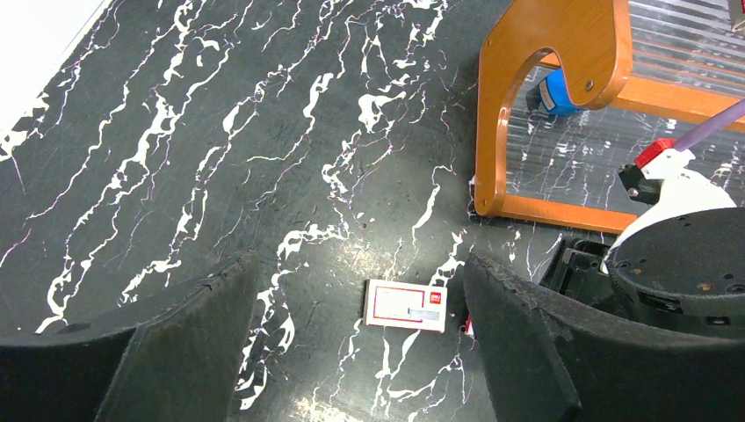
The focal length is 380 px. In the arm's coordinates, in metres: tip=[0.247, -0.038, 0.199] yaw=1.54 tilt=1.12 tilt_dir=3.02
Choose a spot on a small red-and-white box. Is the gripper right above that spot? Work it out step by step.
Small red-and-white box: pixel (404, 305)
Where the gripper would land: (324, 284)
Gap right in the picture ≈ 0.067 m
Gap up in the picture ≈ -0.018 m
Picture right, in the arm's axes = (cos(yaw), sin(yaw)) = (cos(1.54), sin(1.54)) = (0.031, 1.000)
Picture up, in the arm's axes = (-sin(yaw), cos(yaw)) = (-1.000, 0.031)
Move = gap right × picture right + gap up × picture up = 0.067 × (0.031, 1.000) + (-0.018) × (-1.000, 0.031) = (0.020, 0.066) m
Goal = tip + move = (0.247, -0.038) + (0.020, 0.066) = (0.267, 0.028) m
Distance to move = √(0.020² + 0.066²) = 0.069 m
Lined up (within 0.02 m)? 0.069 ≥ 0.02, so no
